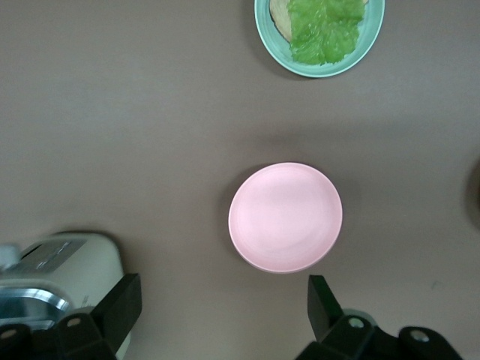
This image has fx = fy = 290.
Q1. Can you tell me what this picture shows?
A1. A robot gripper is above a grey-brown surface holding a pink plate, a mint dish with a green leaf on a pale round item, and a cream-coloured device with a shiny rim.

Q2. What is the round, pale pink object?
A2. A plate.

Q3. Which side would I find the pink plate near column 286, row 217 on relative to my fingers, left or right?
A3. Relative to my fingers, the pink plate near column 286, row 217 is on my right.

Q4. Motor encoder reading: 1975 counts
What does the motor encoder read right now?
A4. 1975 counts

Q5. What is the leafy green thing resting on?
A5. It is resting on a pale round item in a mint-coloured dish.

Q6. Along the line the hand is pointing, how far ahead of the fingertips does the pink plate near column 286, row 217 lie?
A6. The axial distance from the jaws to the pink plate near column 286, row 217 is 36.2 centimetres.

